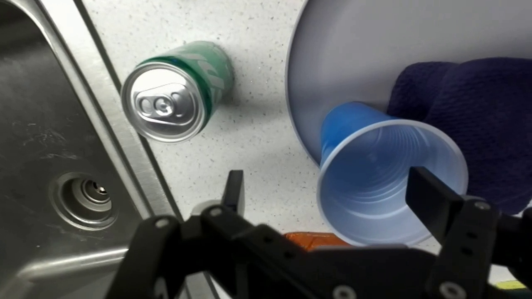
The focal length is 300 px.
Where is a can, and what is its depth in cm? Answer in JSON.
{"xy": [178, 84], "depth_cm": 18.8}
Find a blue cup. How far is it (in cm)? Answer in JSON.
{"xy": [375, 143], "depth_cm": 28.1}
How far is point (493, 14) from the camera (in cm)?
25.5
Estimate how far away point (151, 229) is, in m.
0.105
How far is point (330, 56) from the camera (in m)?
0.274
